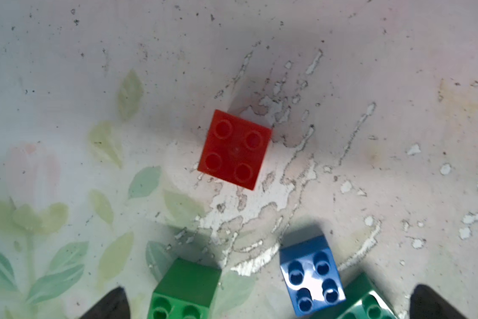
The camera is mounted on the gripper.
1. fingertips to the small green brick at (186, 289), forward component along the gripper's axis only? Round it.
Approx. 5 cm.
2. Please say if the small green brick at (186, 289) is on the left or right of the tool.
Going by the photo, left.
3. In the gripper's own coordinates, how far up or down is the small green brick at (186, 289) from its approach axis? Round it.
The up/down offset of the small green brick at (186, 289) from the tool axis, in the gripper's frame, is 6 cm down.
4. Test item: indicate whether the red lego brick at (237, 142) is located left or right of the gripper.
Left, that's it.
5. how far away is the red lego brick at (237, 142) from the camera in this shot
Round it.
I'd say 15 cm.
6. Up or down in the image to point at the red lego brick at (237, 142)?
Head up to aim at the red lego brick at (237, 142).
